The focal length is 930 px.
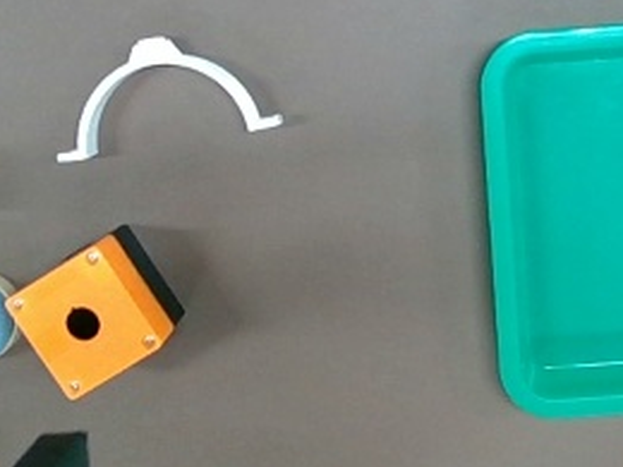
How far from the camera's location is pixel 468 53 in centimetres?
61.3

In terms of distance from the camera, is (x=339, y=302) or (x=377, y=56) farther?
(x=339, y=302)

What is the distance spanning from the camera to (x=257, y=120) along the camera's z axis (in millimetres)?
623

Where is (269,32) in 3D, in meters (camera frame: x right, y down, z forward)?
(-0.028, -0.137, 0.625)

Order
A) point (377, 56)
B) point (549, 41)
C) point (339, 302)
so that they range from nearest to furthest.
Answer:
point (549, 41), point (377, 56), point (339, 302)

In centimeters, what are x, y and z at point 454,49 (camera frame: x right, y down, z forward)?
(9.6, -12.4, 61.3)

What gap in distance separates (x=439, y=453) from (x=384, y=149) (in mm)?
224

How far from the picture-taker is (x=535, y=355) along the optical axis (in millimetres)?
650

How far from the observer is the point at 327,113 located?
0.63 m

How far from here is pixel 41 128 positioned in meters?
0.66

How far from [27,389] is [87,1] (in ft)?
0.92

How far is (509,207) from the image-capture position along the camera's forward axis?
1.989ft

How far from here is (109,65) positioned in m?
0.64

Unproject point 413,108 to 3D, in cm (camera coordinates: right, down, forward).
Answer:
(7.0, -8.5, 62.6)

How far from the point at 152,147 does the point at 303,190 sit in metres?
0.11

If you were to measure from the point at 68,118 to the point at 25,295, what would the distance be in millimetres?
123

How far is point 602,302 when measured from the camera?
64.3cm

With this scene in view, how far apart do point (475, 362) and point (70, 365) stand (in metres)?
0.27

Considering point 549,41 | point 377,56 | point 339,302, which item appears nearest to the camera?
point 549,41

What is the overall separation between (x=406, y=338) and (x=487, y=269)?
76mm

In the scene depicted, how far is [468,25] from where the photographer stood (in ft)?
2.00

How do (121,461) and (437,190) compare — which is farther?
(121,461)
